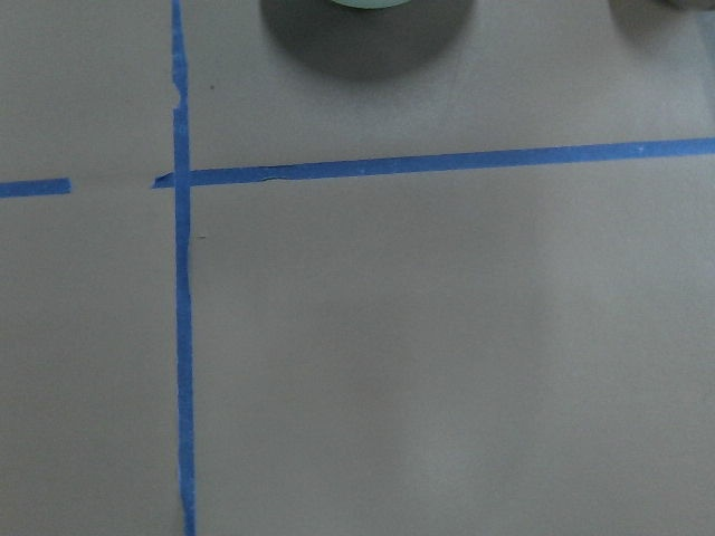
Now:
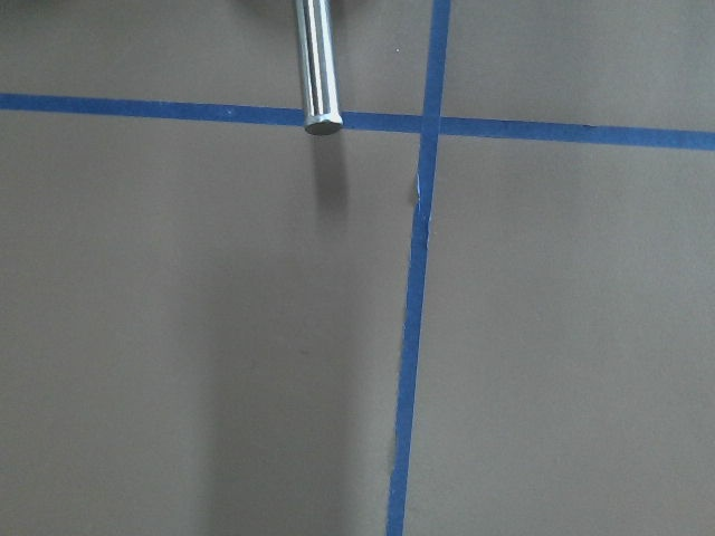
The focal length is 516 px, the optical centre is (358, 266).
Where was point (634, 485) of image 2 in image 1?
out of view
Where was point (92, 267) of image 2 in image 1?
[517, 319]
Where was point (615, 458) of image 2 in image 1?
out of view
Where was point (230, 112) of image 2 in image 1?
[640, 149]
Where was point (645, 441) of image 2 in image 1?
out of view
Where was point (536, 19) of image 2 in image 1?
out of view
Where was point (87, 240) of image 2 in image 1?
[508, 293]
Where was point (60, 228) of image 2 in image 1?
[478, 284]
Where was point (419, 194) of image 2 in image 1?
out of view
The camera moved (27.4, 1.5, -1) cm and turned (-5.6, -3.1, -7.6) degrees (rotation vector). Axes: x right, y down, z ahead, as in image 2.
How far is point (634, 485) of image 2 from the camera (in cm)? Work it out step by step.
Match in image 1: out of view, so can't triangulate
Depth ≈ 29.1 cm
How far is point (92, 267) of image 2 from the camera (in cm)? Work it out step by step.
Match in image 1: (517, 319)
Lens distortion: small
With the camera's turn undone = (517, 319) rotated by (5.6, 3.1, 7.6) degrees = (542, 292)
Parallax in x = 542 − 92 = 450 px
Pixels from centre = 542 − 358 = 184 px
Depth = (focal length × move right − pixels from centre × move ahead) / parallax = (516 × 27.4 − 184 × (-1)) / 450 = (14138.4 − (-184)) / 450 = 14322.4 / 450 = 31.8 cm
